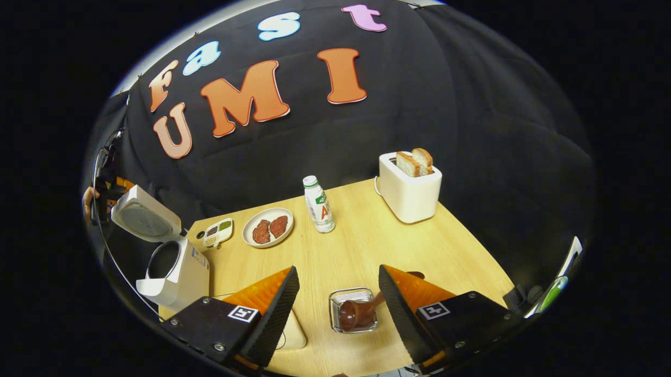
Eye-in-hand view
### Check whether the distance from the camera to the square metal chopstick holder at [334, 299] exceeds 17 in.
nope

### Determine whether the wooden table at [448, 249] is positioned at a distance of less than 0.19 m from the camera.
nope

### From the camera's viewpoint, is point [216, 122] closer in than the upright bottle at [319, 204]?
nope

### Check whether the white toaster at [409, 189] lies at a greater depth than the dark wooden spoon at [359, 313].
yep

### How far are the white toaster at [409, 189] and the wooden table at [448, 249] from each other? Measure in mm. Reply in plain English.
A straight line from the white toaster at [409, 189] to the wooden table at [448, 249] would be 201 mm long.

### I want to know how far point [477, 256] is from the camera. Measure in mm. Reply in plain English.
From where the picture was taken, point [477, 256] is about 284 mm away.

